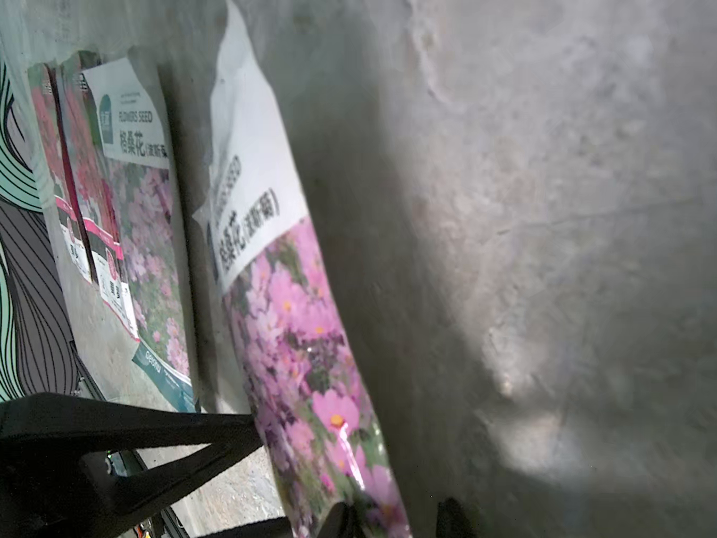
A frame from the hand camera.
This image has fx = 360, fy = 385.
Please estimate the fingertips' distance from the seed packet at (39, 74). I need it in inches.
16.7 inches

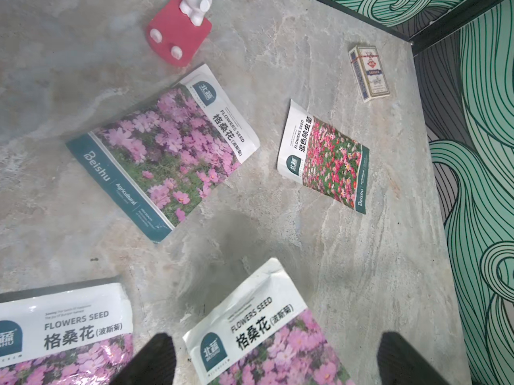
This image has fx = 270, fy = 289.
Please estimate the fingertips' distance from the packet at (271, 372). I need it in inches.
5.2 inches

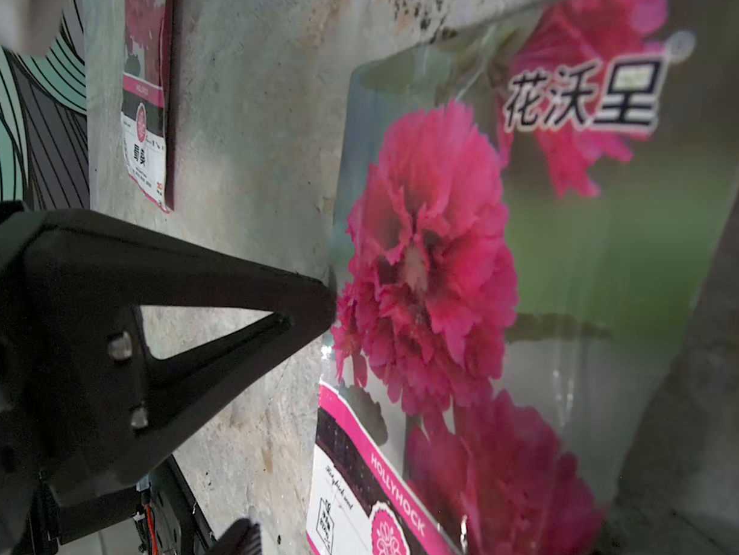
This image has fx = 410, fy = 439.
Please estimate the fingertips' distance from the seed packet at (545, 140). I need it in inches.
3.4 inches

